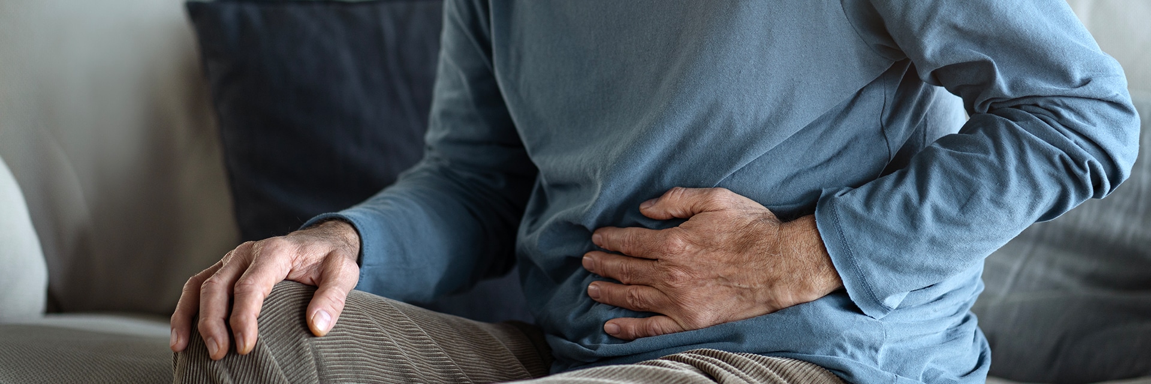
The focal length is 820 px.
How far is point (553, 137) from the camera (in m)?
0.895
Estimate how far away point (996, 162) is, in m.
0.653
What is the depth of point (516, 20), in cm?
94.1
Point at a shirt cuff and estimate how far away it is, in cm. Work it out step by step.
Position in the image: (849, 258)
Endpoints: (820, 196), (880, 317)
Apparent size = sqrt((880 - 820)^2 + (317 - 196)^2) = 135 px
Real size ≈ 11.2 cm
Distance = focal length * real size / apparent size = 820 * 11.2 / 135 = 68.0 cm
